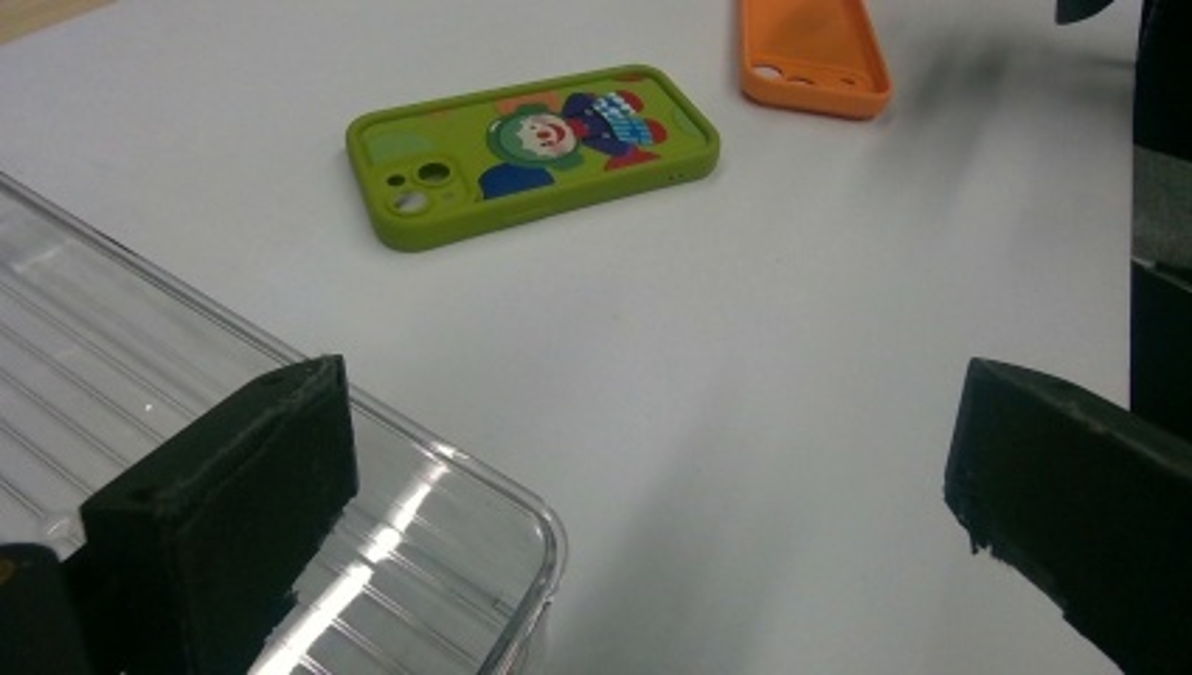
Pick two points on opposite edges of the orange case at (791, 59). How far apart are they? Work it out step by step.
Actual span ≈ 7.8 cm
Opposite edges: (743, 59), (881, 59)
Span in the image = 881 - 743 = 138 px
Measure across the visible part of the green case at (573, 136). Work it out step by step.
Actual span ≈ 14.8 cm
Opposite edges: (364, 189), (694, 107)
Span in the image = sqrt((694 - 364)^2 + (189 - 107)^2) = 340 px
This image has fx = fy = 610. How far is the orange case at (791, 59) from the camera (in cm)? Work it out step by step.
Distance from the camera = focal length * actual span / span in the image = 610 * 7.8 / 138 = 34.5 cm
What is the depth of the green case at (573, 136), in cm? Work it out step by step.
Distance from the camera = focal length * actual span / span in the image = 610 * 14.8 / 340 = 26.6 cm
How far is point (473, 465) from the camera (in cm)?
17.8
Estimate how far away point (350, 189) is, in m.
0.245
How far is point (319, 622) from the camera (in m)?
0.149
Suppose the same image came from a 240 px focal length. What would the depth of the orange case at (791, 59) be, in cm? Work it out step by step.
Distance from the camera = focal length * actual span / span in the image = 240 * 7.8 / 138 = 13.6 cm
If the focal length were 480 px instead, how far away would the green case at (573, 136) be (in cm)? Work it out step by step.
Distance from the camera = focal length * actual span / span in the image = 480 * 14.8 / 340 = 20.9 cm
